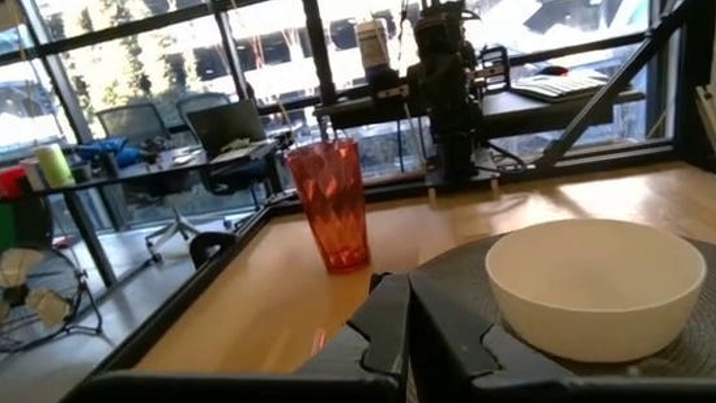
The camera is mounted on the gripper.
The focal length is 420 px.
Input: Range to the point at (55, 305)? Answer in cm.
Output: Approximately 222 cm.
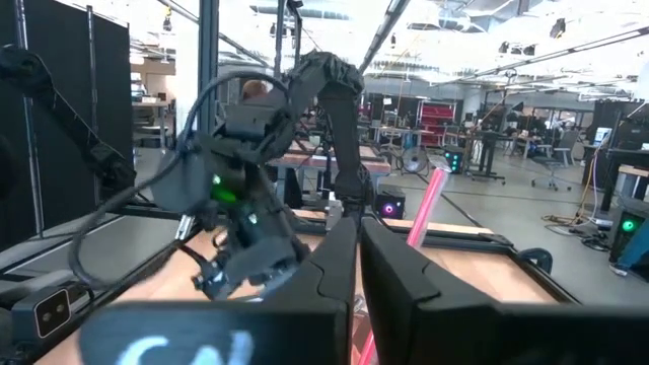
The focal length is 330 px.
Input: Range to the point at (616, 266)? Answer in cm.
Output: Approximately 285 cm.
